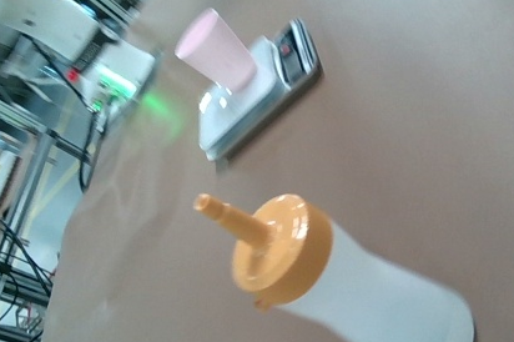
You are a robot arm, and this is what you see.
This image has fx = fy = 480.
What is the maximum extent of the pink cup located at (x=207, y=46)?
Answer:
Roughly 4.2 inches at its longest.
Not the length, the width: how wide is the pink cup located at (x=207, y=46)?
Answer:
Maybe 2.5 inches.
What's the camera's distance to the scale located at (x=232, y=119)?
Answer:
It's 24.8 inches away.
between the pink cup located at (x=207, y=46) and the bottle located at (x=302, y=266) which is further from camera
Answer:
The pink cup is the more distant one.
